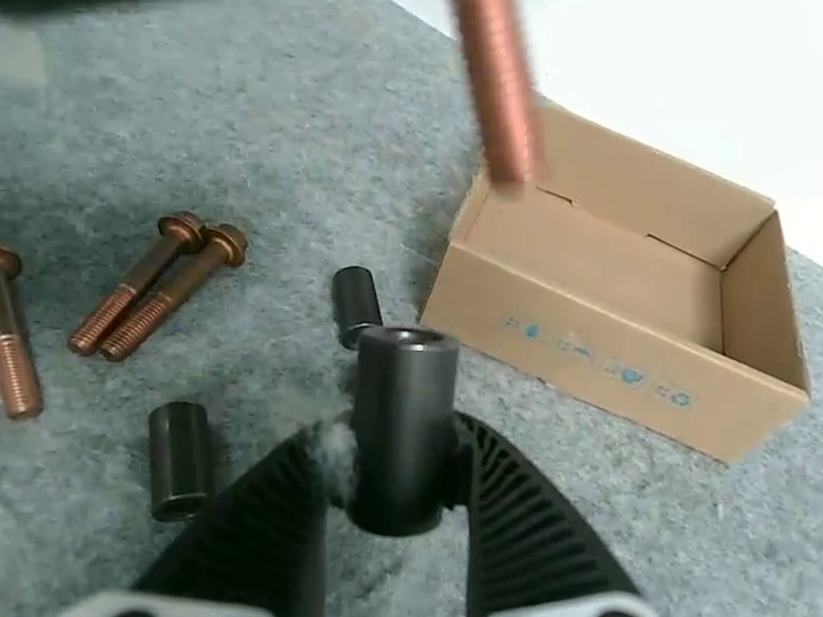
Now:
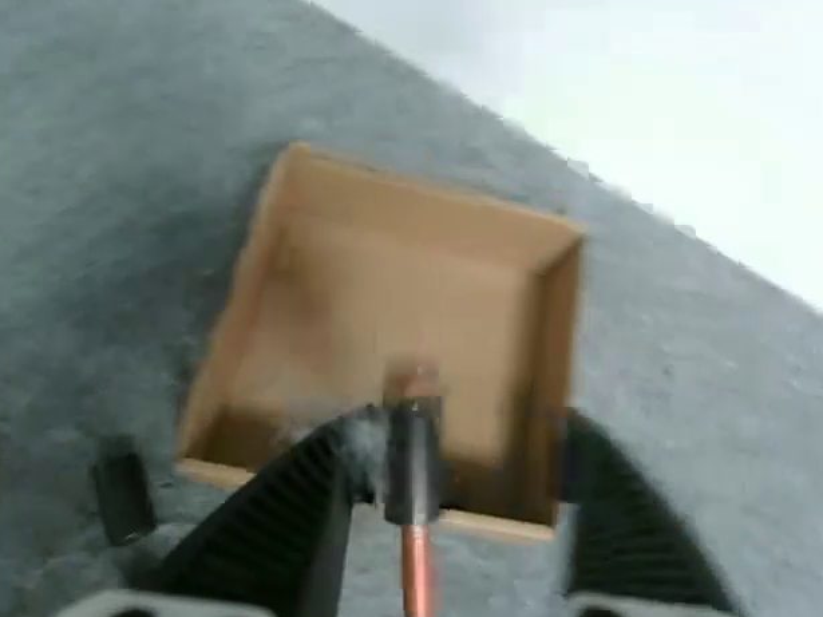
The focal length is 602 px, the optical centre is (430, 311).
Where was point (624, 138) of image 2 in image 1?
[782, 185]
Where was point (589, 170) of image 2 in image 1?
hidden
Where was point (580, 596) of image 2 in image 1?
on the gripper
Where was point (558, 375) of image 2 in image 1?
[759, 315]
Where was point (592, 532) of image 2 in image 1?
on the gripper
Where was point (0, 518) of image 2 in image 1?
[242, 298]
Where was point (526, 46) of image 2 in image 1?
[703, 100]
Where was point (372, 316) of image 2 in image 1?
[570, 256]
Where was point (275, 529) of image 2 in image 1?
on the gripper
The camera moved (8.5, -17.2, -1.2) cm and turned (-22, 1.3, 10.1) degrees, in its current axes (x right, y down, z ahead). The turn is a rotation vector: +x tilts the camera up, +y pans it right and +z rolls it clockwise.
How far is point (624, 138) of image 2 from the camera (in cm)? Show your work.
In image 1: (782, 185)
Lens distortion: small
With the camera's turn undone = (782, 185) rotated by (22, -1.3, -10.1) degrees = (777, -164)
Parallax in y = -164 - 138 = -302 px
Pixels from centre = -164 - 311 = -475 px
Depth = (focal length × move down - pixels from centre × move ahead) / parallax = (602 × (-17.2) - (-475) × (-1.2)) / (-302) = (-10354.4 - 570) / (-302) = -10924.4 / (-302) = 36.2 cm
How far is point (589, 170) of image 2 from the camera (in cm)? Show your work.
In image 1: hidden, so can't triangulate
Depth ≈ 39.0 cm
